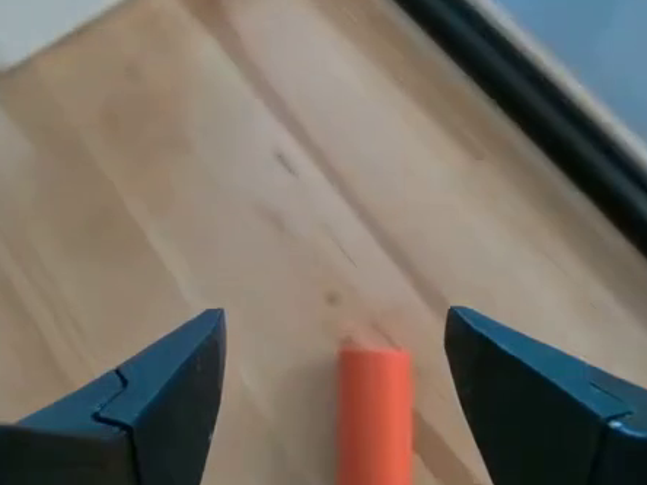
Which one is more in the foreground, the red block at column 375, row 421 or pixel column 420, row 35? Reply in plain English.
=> Looking at the red block at column 375, row 421 and pixel column 420, row 35, what sits nearer the lens is the red block at column 375, row 421.
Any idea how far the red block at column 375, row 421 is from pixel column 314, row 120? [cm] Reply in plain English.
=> The distance of the red block at column 375, row 421 from pixel column 314, row 120 is about 15.2cm.
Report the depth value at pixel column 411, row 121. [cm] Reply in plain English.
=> As far as I can tell, pixel column 411, row 121 is 25.4cm from the camera.
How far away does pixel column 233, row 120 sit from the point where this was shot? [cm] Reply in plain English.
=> Along the camera's viewing axis, pixel column 233, row 120 is 25.0cm out.
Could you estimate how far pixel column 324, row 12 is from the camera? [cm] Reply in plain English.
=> From the lens, pixel column 324, row 12 is about 27.3cm away.
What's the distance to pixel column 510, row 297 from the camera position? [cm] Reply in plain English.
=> The scene depth at pixel column 510, row 297 is 22.7cm.
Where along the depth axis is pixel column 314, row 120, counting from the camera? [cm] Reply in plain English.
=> Looking through the camera, pixel column 314, row 120 is about 25.2cm away.
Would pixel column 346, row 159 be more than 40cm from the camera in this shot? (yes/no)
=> no
